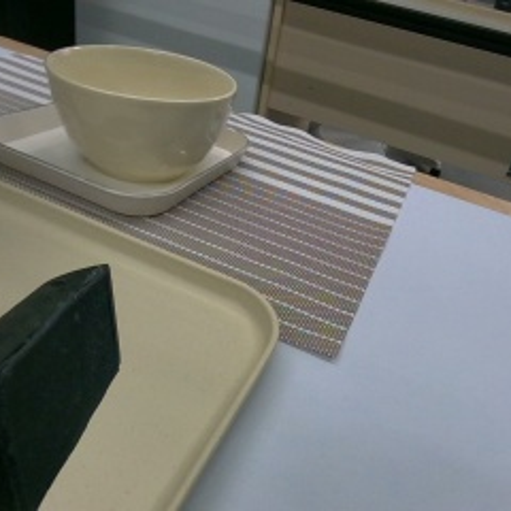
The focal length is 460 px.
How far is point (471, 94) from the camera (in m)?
1.278
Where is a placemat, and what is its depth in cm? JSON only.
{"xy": [286, 226], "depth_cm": 30.7}
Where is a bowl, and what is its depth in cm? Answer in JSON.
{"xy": [156, 81], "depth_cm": 35.5}
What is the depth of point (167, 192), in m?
0.280
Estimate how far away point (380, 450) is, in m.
0.178
